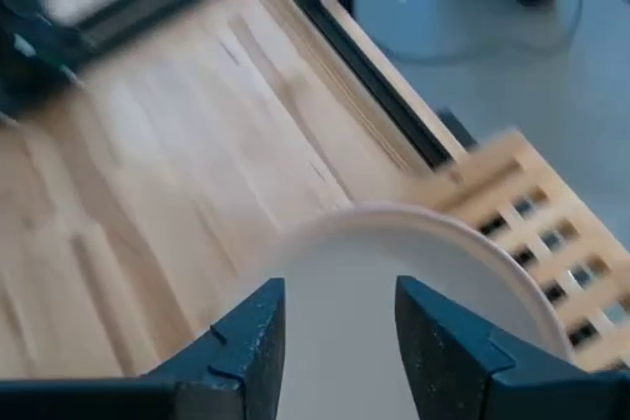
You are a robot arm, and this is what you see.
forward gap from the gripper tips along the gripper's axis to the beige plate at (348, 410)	8 cm
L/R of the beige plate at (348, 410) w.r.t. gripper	right
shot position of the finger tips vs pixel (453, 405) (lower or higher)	higher
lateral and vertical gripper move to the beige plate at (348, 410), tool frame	right: 1 cm, down: 12 cm
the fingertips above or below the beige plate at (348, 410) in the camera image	above
